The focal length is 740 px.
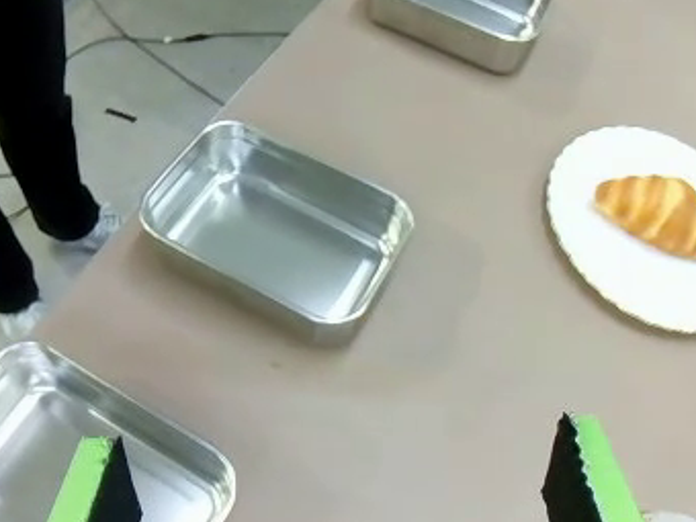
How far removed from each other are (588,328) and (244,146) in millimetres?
316

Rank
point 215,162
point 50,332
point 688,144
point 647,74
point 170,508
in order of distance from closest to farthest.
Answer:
1. point 170,508
2. point 50,332
3. point 215,162
4. point 688,144
5. point 647,74

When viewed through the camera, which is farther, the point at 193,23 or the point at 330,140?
the point at 193,23

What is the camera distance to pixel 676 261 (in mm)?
626

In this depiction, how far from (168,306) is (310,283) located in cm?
11.0

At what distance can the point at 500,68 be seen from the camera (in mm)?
721

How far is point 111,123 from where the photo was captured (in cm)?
178.9

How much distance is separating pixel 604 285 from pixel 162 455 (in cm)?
37.2

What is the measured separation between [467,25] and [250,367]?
392 millimetres

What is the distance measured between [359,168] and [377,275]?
4.65 inches

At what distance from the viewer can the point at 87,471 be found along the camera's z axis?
12.9cm

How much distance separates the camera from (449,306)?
58.0 centimetres

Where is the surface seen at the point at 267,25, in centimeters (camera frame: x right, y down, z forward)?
(-22.4, -67.1, 203.5)

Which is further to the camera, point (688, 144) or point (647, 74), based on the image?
point (647, 74)

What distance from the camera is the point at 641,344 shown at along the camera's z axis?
58.0 centimetres

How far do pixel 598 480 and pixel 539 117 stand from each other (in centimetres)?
62.9

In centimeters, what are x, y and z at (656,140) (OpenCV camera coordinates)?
(30.8, -11.8, 69.2)

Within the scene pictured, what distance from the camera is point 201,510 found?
468 millimetres

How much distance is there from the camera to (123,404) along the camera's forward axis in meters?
0.461

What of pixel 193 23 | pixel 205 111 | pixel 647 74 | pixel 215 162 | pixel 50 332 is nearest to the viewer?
pixel 50 332

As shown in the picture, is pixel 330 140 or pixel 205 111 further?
pixel 205 111

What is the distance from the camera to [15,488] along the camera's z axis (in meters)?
0.456

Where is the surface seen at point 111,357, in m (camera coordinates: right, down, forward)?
(-0.172, 0.071, 0.520)
